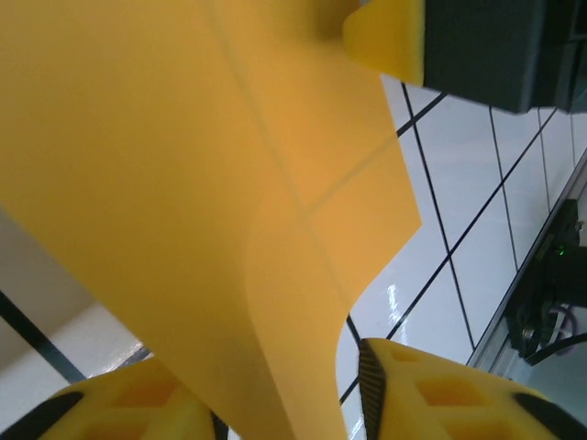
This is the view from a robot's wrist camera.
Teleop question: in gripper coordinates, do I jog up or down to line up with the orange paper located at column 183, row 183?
up
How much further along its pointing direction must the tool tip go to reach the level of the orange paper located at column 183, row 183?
around 4.8 centimetres
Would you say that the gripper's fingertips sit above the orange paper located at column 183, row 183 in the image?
no
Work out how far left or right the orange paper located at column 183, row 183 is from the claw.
3.9 centimetres to the left
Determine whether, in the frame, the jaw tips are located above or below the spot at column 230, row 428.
above
